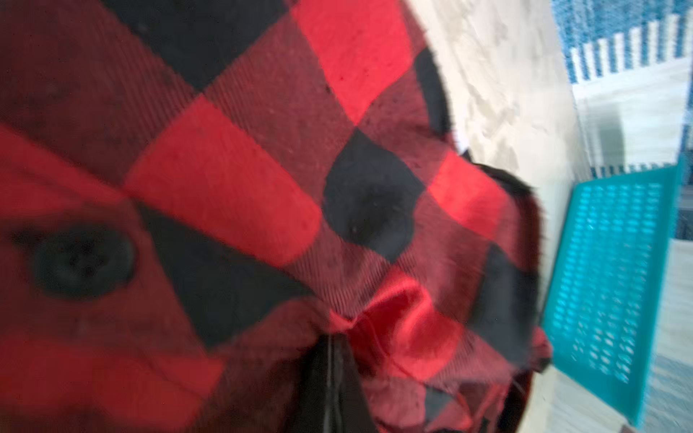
Relative to point column 189, row 105, how far back does point column 532, row 20 sit?

Relative to the camera, point column 532, row 20 is deeper than point column 189, row 105 by 7.4 inches.

Which is nearest the camera out of point column 563, row 219 and the teal plastic basket at column 607, row 280?

Between point column 563, row 219 and the teal plastic basket at column 607, row 280, the one more in the foreground is the teal plastic basket at column 607, row 280.

Which is nearer to the camera, would you say: point column 561, row 14 or point column 300, row 63?

Between point column 561, row 14 and point column 300, row 63, the one more in the foreground is point column 300, row 63.

Depth estimate for point column 590, row 363, please.

Point column 590, row 363 has a depth from the camera of 12.5 inches.

What's the 3D distance point column 557, row 237 to the teal plastic basket at column 607, row 280?

The vector from point column 557, row 237 to the teal plastic basket at column 607, row 280 has a length of 3.0 inches.

